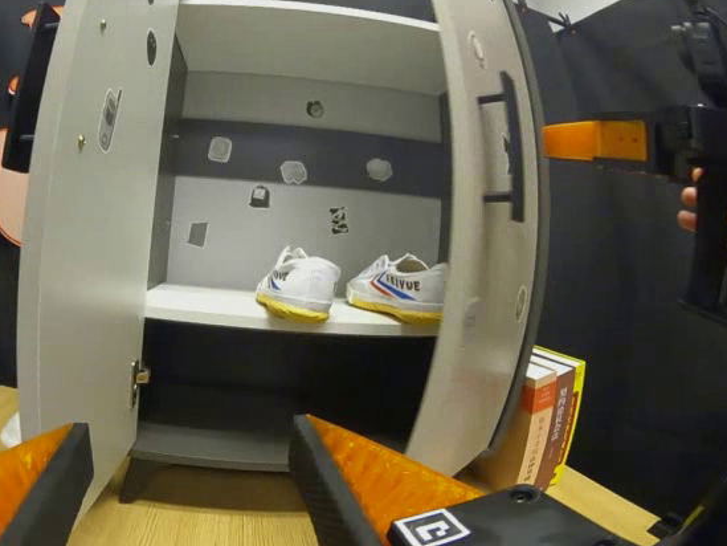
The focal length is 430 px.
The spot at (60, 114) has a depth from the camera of 17 centimeters.
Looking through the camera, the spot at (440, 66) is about 65 centimeters away.
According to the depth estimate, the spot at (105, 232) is 27 centimeters from the camera.
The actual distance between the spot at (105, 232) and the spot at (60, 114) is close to 12 centimeters.
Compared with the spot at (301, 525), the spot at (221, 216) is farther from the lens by 21 centimeters.
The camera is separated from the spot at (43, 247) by 17 centimeters.
